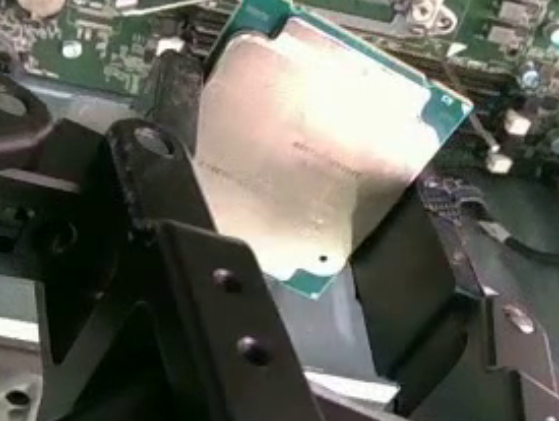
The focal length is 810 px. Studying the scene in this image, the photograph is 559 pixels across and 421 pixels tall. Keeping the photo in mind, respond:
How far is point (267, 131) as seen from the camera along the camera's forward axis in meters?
0.144

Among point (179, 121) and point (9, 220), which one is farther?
point (179, 121)

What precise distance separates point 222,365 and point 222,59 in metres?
0.073

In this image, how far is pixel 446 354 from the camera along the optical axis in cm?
12.5

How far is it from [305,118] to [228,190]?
21 mm

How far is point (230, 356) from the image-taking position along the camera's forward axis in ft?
0.253

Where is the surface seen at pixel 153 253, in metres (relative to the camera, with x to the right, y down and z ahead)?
(-0.014, 0.005, 0.090)

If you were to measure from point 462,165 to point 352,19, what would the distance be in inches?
3.51

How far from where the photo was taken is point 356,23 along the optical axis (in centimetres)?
32.5

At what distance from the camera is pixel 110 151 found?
0.109 meters

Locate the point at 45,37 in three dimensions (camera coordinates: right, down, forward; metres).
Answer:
(-0.097, -0.072, 0.328)

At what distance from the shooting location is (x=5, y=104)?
10.3 cm

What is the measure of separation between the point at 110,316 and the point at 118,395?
2.0 cm

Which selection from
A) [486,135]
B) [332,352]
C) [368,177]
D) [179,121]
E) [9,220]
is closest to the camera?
[9,220]

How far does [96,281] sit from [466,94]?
265 mm

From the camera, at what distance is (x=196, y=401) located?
0.073 meters

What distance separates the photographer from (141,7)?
0.321 metres

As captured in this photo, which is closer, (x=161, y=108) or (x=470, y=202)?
(x=161, y=108)

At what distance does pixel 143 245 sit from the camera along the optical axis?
0.303 ft

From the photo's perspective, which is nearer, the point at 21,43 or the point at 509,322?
the point at 509,322

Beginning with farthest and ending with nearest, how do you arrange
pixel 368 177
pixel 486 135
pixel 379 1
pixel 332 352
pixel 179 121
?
pixel 486 135 → pixel 379 1 → pixel 332 352 → pixel 368 177 → pixel 179 121

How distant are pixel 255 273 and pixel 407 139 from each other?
63 millimetres

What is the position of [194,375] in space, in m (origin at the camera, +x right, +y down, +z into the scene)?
(-0.008, 0.015, 0.075)
